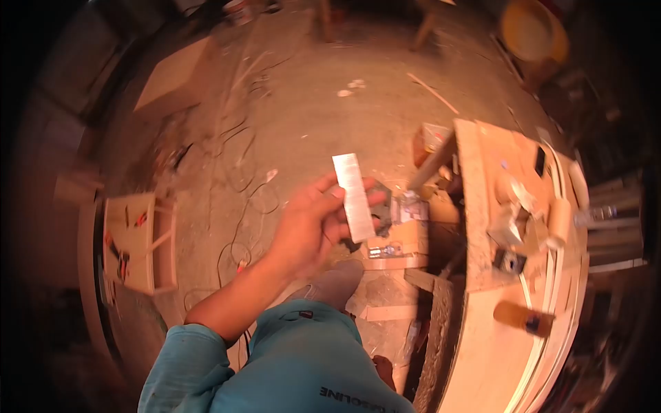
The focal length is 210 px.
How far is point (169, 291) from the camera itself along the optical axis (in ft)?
3.85

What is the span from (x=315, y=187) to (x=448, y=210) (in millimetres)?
1371

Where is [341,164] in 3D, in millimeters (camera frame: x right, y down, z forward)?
(10, -61, 274)

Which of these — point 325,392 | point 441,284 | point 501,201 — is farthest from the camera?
point 441,284

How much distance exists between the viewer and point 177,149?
4.353ft

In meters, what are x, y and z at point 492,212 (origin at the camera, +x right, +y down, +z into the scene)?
(0.556, 0.003, 0.586)

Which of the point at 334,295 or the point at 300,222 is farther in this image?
the point at 334,295

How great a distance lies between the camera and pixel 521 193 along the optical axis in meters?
0.54

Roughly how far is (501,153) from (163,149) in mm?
2274

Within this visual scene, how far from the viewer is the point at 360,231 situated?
25.5cm

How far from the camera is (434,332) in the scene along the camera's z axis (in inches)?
30.13

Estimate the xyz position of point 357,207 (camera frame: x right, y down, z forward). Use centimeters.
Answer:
(3.0, -0.4, 26.1)

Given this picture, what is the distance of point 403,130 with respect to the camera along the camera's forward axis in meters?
1.48

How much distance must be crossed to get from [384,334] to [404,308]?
22.4 cm

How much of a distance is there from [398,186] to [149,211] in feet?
5.53

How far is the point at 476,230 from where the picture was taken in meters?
0.59

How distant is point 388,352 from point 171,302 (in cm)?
166.1

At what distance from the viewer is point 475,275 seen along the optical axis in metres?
0.56

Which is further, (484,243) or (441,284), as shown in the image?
(441,284)

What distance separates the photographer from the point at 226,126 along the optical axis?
4.639ft

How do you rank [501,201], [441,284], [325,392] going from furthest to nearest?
[441,284] > [501,201] > [325,392]

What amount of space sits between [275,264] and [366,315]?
124.5cm
